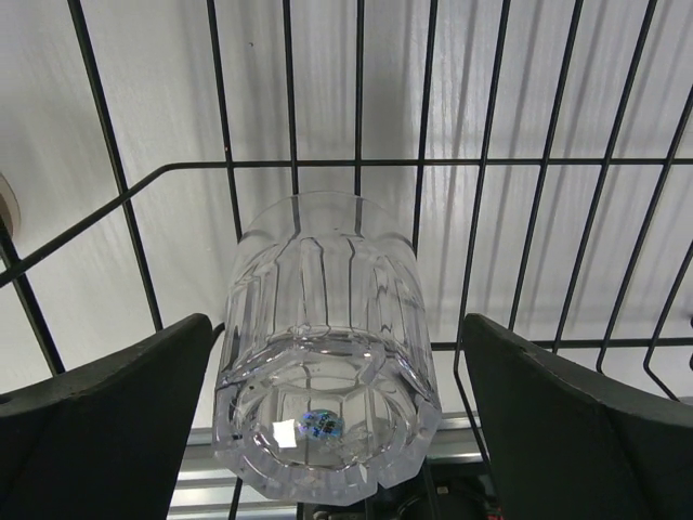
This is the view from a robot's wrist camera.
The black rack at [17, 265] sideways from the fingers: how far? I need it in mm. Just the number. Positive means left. 74
